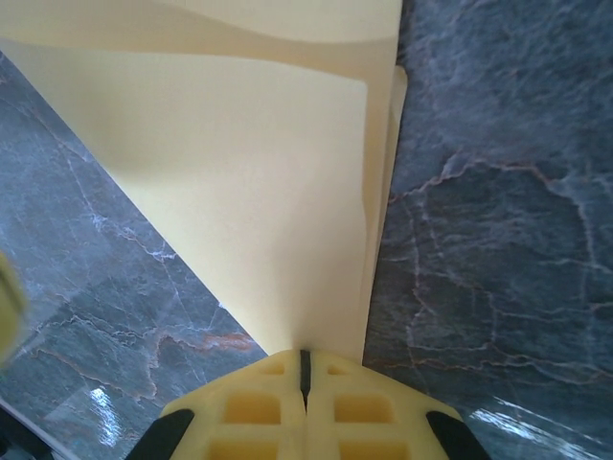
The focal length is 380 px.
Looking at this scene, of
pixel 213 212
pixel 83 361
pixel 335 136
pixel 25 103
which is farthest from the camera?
pixel 83 361

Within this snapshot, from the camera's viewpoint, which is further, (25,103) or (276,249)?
(25,103)

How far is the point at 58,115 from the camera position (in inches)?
4.00

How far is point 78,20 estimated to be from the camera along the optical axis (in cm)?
8.1

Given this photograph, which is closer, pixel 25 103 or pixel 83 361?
pixel 25 103

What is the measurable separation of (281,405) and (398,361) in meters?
0.028

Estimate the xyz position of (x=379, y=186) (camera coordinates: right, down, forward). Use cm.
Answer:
(1.2, -0.7, 6.4)

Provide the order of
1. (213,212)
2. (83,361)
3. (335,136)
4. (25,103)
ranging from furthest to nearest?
1. (83,361)
2. (25,103)
3. (213,212)
4. (335,136)

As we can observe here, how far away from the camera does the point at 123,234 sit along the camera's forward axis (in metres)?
0.110

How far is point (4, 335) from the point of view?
2.16 inches

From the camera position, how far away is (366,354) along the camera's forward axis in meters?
0.083

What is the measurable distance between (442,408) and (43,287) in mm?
165

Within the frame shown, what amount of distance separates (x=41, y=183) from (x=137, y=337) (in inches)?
2.40

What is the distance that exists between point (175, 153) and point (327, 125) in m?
0.037

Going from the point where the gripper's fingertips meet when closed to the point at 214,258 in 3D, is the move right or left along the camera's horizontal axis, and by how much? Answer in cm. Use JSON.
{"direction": "left", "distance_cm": 2.4}

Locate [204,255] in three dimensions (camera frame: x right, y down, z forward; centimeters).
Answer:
(-2.7, 0.7, 9.4)

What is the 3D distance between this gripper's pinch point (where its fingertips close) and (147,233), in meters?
0.058

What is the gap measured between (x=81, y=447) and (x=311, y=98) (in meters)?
0.276

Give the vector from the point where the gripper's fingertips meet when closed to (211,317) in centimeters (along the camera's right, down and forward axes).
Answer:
(-2.9, -0.9, 1.3)

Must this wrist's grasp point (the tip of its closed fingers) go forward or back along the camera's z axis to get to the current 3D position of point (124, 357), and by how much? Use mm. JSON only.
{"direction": "forward", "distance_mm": 53}

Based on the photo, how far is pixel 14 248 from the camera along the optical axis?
15.4 cm

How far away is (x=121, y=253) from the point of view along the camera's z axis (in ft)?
0.378

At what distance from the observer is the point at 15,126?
115mm

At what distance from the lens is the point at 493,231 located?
59 mm

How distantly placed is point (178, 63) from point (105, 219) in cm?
6.1

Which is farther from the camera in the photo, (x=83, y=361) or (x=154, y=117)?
(x=83, y=361)

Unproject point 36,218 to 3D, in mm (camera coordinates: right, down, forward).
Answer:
(-98, -3, 133)
